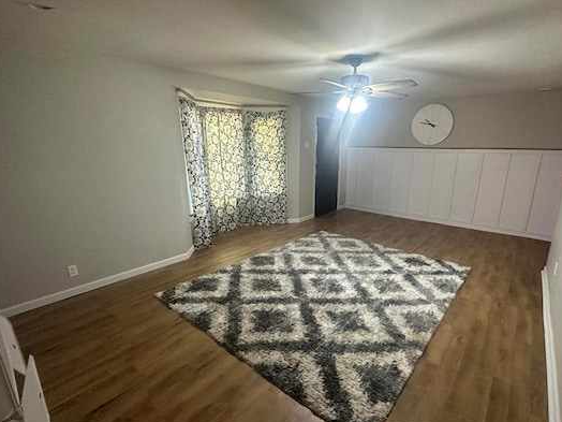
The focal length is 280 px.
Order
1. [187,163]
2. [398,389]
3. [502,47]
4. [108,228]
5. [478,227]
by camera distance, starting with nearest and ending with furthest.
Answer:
[398,389], [502,47], [108,228], [187,163], [478,227]

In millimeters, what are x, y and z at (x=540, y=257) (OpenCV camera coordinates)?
(3498, 624, 3435)

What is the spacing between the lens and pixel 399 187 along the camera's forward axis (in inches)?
212

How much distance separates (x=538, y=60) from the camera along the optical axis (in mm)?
2432

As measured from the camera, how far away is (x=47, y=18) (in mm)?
1970

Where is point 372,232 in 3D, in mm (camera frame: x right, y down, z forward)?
(1569, 371, 4558)

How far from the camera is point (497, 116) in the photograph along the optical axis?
168 inches

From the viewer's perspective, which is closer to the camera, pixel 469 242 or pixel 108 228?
pixel 108 228

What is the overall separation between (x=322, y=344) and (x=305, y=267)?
131 centimetres

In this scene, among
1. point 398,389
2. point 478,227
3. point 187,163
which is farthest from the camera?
point 478,227

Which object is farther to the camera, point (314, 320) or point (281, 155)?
point (281, 155)

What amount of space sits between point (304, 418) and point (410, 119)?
5190 millimetres

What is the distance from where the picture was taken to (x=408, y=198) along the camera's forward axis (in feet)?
17.4

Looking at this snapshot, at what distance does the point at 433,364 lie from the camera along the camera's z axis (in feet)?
5.89

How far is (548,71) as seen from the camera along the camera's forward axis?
277cm

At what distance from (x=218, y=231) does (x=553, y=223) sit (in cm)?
525

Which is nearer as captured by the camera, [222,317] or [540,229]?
[222,317]

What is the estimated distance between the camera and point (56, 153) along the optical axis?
2602 mm

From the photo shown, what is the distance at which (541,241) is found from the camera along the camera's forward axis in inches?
157

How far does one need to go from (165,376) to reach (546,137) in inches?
221

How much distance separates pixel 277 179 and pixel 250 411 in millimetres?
3788

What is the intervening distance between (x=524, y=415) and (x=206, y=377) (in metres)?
1.89

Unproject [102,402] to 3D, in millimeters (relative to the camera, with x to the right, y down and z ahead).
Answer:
(-1028, 1114, 1653)
